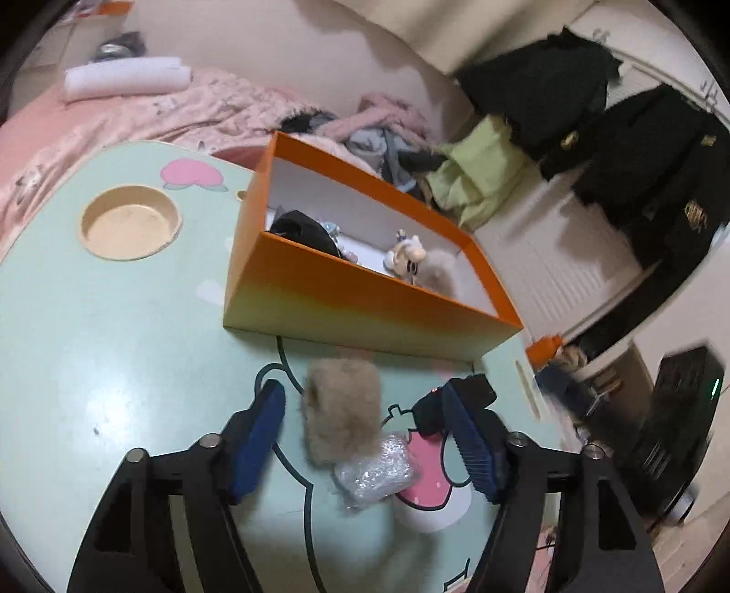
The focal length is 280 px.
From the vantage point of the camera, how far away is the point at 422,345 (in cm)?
20.9

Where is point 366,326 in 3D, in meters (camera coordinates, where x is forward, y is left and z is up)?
(0.169, -0.001, -0.012)

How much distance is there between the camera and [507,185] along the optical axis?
0.940 m

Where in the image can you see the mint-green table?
(114, 365)

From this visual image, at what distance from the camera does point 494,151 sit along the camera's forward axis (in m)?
0.881

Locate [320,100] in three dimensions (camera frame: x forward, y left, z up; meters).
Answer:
(0.956, 0.193, 0.886)

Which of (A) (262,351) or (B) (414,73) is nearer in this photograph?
(A) (262,351)

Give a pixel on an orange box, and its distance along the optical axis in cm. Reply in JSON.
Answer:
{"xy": [365, 314], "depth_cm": 15.8}

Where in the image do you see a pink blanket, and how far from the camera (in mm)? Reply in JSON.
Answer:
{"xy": [182, 109], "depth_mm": 444}

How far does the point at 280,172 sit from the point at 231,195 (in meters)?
0.046

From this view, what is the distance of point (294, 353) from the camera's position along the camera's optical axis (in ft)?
0.519

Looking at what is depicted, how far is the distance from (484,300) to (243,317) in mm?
233

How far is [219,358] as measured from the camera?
12.8cm

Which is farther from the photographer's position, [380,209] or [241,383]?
[380,209]

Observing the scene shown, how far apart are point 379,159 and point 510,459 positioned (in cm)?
95.1

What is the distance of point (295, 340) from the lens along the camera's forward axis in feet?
0.539

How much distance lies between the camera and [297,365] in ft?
0.509

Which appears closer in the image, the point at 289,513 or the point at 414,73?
the point at 289,513

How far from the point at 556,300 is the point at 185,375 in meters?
0.978

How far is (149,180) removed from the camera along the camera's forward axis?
6.16 inches

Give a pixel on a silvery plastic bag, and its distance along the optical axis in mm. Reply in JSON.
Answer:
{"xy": [374, 470], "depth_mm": 116}
